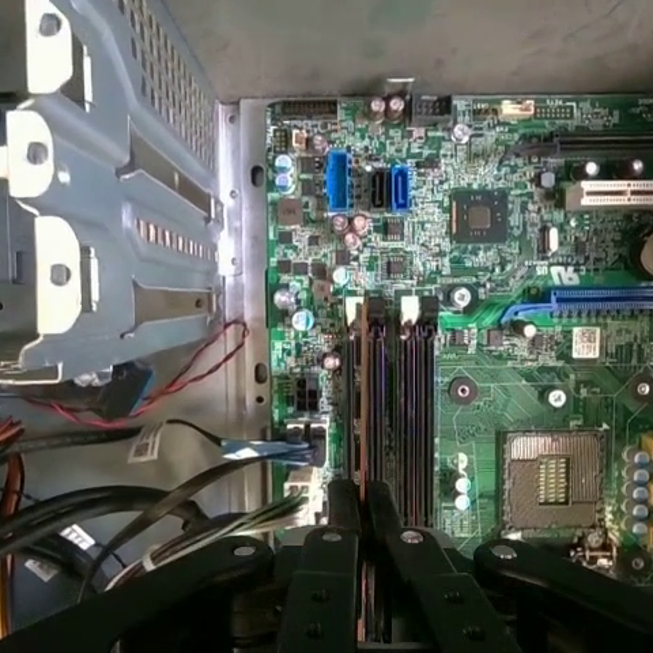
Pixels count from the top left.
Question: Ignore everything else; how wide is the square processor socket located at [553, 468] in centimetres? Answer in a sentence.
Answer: The true width of the square processor socket located at [553, 468] is 4.1 cm.

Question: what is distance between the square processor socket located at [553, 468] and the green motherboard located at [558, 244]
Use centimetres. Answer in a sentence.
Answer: From the square processor socket located at [553, 468] to the green motherboard located at [558, 244] it is 9.4 cm.

